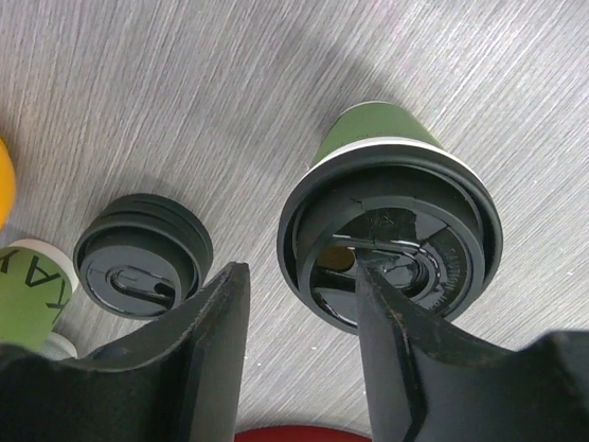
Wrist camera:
1. how much further back is the point at <368, 80> compared to the point at <231, 405>
(in cm)
12.6 centimeters
2. how much further back is the point at <522, 176> compared to the point at <384, 372>
(in cm)
16.4 centimeters
3. how much further back is the point at <76, 154> compared to the point at <448, 11>
(in cm)
7.0 centimeters
4. distance from camera to the point at <393, 406>? (in cm)
8.9 centimeters
5. distance from the point at <368, 80> to the point at <76, 154>? (in cm)
20.2 centimeters
